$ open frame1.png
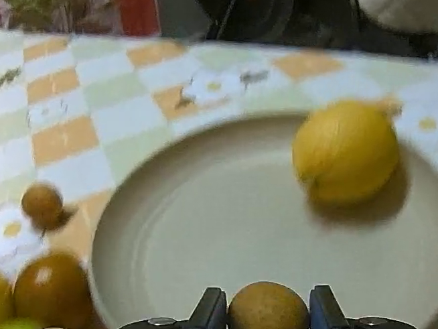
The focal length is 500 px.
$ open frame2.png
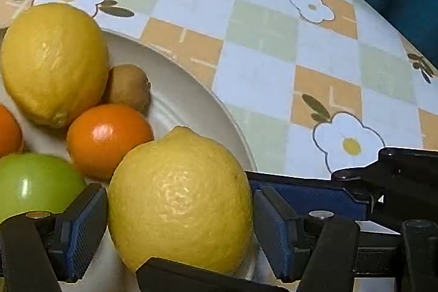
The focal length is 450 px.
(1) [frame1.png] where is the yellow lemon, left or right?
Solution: right
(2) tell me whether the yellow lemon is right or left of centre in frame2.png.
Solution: left
